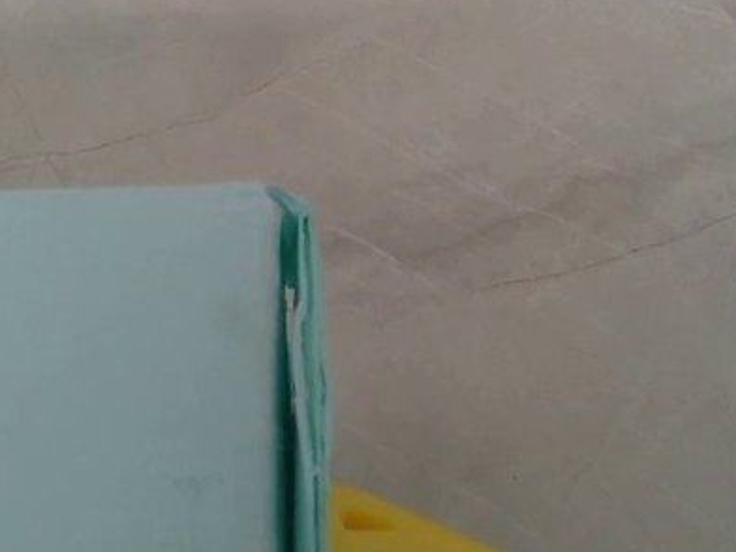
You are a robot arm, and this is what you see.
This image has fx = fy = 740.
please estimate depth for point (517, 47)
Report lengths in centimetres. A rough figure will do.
That's 17 centimetres.
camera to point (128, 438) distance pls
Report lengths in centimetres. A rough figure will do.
Maybe 6 centimetres.
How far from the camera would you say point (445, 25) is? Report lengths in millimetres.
Roughly 175 millimetres from the viewpoint.
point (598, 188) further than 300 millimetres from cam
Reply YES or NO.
NO
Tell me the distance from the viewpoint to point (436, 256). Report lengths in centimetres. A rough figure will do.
The depth is 16 centimetres.
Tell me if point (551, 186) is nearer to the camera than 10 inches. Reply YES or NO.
YES
